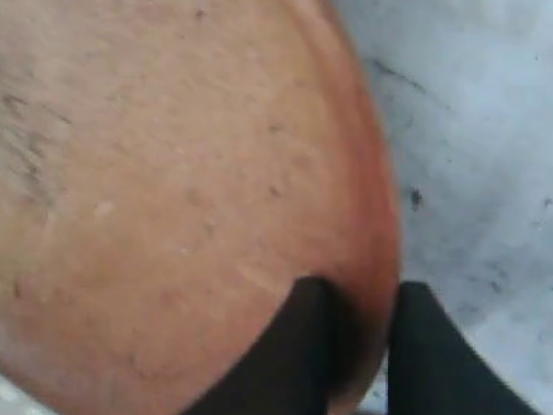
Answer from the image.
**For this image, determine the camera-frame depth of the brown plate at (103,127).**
0.140m

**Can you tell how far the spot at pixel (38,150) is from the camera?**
0.150m

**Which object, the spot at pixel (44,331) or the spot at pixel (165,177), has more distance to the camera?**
the spot at pixel (44,331)

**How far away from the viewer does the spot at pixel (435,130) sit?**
0.147m

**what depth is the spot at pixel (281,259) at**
0.130m

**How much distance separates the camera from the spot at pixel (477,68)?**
0.141m

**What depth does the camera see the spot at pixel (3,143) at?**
0.154m

